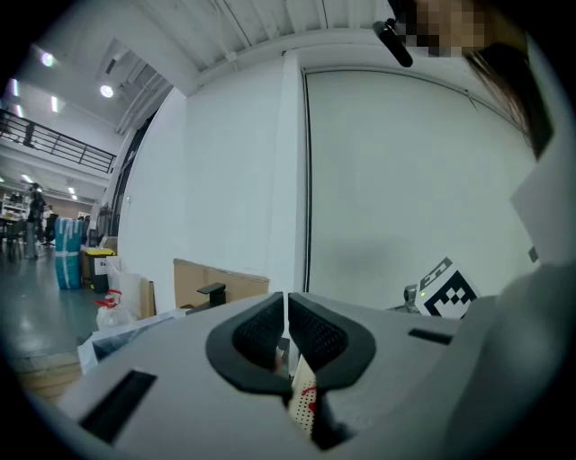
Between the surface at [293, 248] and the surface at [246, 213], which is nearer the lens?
The surface at [293, 248].

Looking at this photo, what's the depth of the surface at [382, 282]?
Somewhere near 53.0 cm.

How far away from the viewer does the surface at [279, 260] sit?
Close to 46.4 cm.

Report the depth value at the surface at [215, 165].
I'd say 65.1 cm.

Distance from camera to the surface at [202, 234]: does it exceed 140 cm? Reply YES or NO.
NO.

